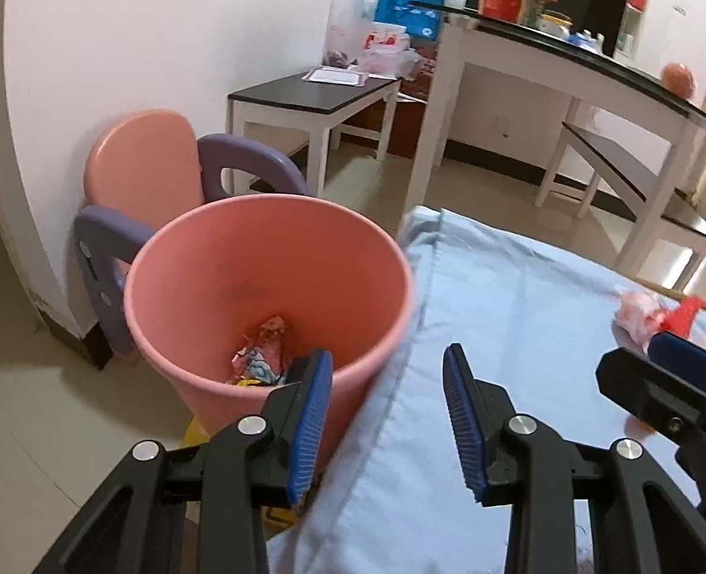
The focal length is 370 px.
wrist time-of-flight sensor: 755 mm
Camera-to-low black-topped side table at pixel (314, 93) range, in millimetres?
972
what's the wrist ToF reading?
755 mm
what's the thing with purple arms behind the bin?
a small child's chair
how far is the pink bucket at pixel (380, 263) from the light blue cloth at pixel (511, 322) in real life
Measure in millimetres.
129
What distance is the light blue cloth at pixel (511, 322) from the camera at, in millimetres?
304
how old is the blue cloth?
Can't tell the cloth's age from a photo.
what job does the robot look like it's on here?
Looks like it's clearing crumpled trash off the table into a bin.
